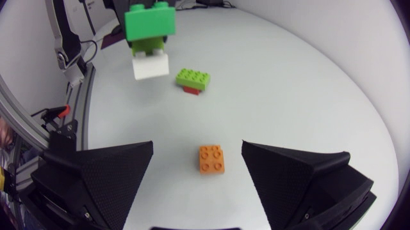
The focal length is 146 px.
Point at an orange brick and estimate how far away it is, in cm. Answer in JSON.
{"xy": [211, 159], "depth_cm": 18.0}
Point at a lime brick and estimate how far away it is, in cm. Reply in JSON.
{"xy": [193, 75], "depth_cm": 28.1}
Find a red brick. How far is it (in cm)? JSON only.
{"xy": [191, 91], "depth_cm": 30.4}
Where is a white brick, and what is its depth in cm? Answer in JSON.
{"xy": [152, 65], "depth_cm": 11.6}
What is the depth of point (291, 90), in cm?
30.3
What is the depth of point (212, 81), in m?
0.332
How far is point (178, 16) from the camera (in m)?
0.713
